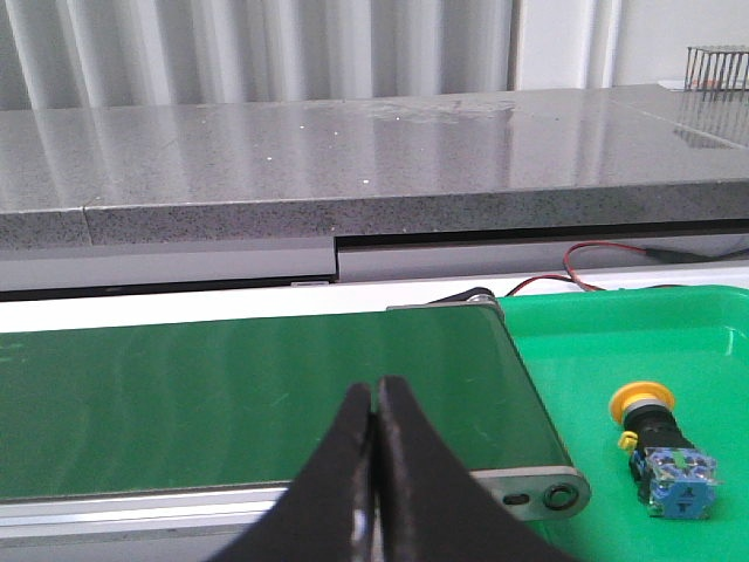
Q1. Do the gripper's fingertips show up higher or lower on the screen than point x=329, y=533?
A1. higher

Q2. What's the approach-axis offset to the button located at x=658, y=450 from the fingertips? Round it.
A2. 16 centimetres

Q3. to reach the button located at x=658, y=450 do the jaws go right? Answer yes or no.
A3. yes

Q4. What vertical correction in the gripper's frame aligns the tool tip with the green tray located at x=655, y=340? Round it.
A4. 15 centimetres down

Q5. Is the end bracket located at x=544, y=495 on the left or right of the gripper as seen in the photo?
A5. right

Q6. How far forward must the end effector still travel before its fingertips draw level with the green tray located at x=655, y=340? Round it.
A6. 32 centimetres

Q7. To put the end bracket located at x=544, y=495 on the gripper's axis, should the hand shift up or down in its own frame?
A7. down

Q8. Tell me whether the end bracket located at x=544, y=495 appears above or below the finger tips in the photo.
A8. below

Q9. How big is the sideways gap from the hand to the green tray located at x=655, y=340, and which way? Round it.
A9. 22 centimetres right

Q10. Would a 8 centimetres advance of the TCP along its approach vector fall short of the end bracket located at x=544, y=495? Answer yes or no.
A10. yes

